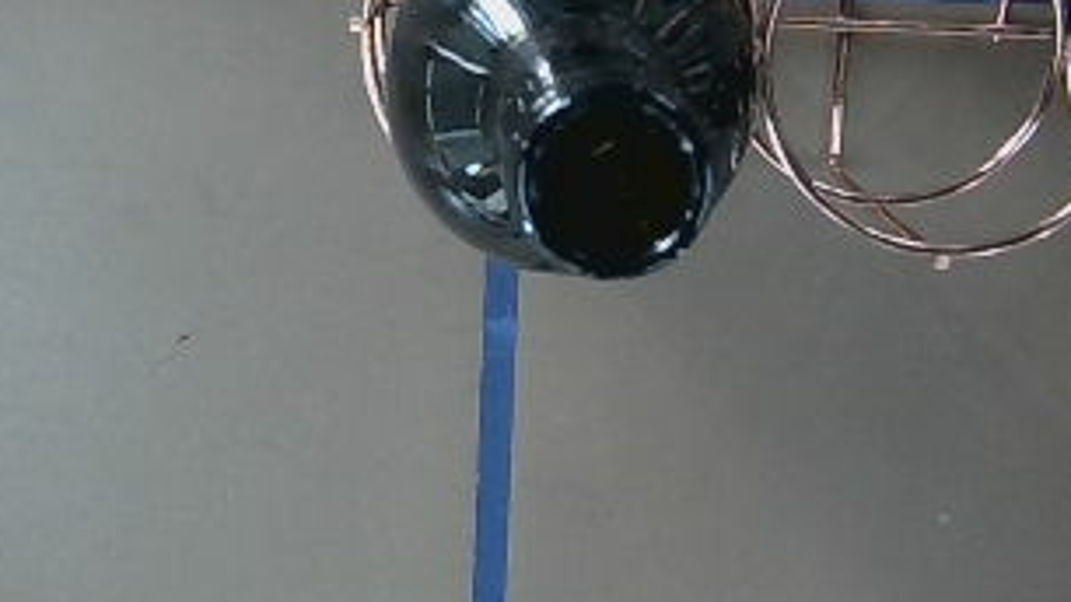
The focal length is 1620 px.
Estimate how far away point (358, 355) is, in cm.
47.4
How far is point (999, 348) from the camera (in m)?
0.473
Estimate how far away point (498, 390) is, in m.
0.476
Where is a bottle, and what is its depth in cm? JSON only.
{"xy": [561, 134], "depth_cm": 20.8}
